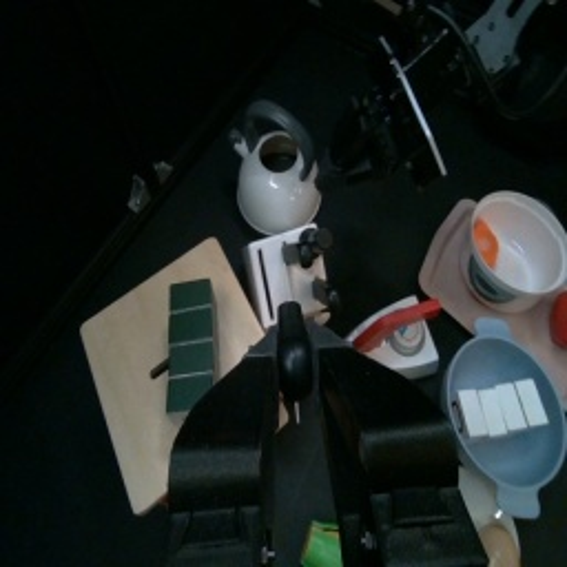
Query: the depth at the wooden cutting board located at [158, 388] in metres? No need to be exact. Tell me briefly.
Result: The distance from the camera to the wooden cutting board located at [158, 388] is 0.30 meters.
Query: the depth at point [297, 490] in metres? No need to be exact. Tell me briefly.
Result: The distance from the camera to point [297, 490] is 0.38 meters.
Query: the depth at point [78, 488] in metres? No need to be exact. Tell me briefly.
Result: The distance from the camera to point [78, 488] is 0.38 meters.
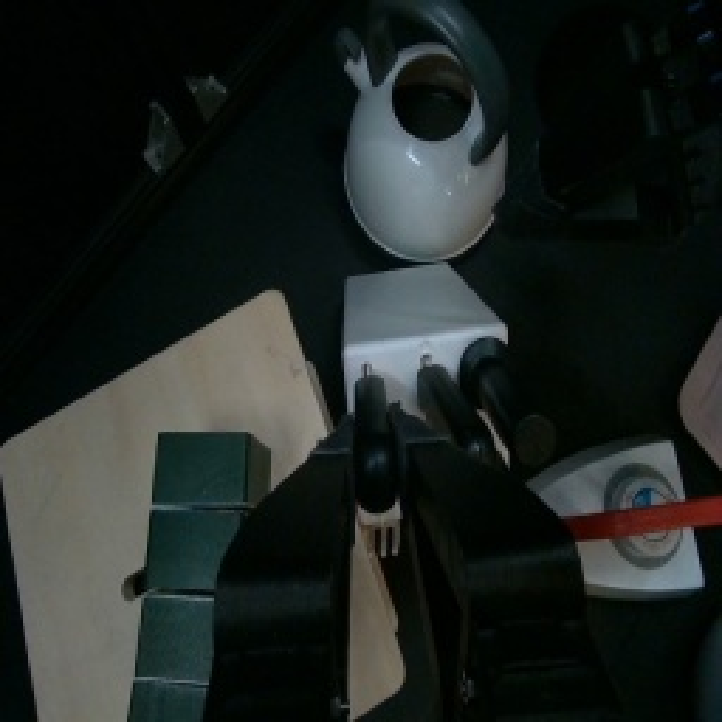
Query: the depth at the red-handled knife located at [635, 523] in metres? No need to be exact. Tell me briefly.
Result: The distance from the camera to the red-handled knife located at [635, 523] is 0.22 meters.
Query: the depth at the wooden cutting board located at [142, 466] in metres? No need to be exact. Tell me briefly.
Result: The distance from the camera to the wooden cutting board located at [142, 466] is 0.20 meters.
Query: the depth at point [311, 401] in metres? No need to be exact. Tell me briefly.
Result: The distance from the camera to point [311, 401] is 0.20 meters.
